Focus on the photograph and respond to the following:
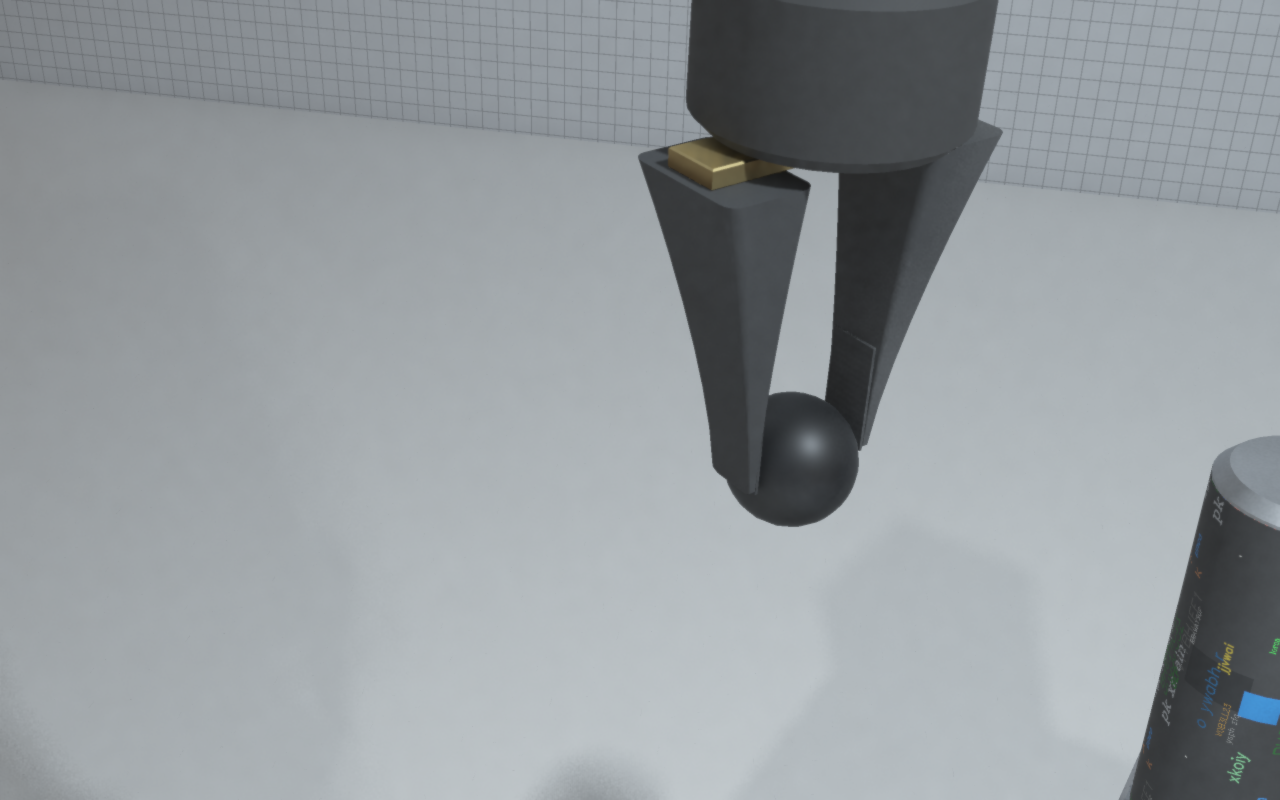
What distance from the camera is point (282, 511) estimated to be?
2.241 m

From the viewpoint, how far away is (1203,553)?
41.4 centimetres

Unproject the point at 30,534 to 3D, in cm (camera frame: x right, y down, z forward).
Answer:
(-91.8, 20.3, 217.0)

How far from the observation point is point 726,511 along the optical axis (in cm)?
227.2

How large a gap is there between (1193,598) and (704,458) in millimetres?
1993

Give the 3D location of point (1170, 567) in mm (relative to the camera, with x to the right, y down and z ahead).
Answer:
(798, 252, 2166)

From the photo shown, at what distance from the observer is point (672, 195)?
0.380 m

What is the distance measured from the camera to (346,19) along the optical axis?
384.6 centimetres

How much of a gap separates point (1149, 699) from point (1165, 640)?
140mm

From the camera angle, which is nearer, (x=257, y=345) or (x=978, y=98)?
(x=978, y=98)

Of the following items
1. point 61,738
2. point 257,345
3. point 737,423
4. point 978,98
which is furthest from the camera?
point 257,345

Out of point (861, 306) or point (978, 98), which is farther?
point (861, 306)

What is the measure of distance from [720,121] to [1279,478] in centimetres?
18.6

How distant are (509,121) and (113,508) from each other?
192.7 cm

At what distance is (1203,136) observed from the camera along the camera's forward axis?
344.6 cm

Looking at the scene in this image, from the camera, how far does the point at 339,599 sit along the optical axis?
80.59 inches

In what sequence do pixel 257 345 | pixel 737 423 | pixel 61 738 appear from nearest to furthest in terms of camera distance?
pixel 737 423 → pixel 61 738 → pixel 257 345

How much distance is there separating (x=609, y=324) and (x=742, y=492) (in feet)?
7.937

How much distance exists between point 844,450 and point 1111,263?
2.936 m

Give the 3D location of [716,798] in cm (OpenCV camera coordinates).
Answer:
(9.1, 47.6, 172.1)

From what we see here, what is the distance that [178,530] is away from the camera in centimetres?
218.9

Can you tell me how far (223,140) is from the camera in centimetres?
377.3
